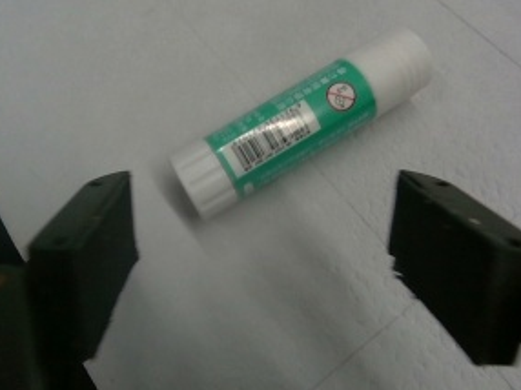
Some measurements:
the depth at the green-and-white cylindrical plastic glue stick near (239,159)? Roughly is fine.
13 cm.

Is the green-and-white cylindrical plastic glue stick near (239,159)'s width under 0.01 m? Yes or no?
No.

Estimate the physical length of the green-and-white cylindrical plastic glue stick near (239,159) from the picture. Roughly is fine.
10 cm.

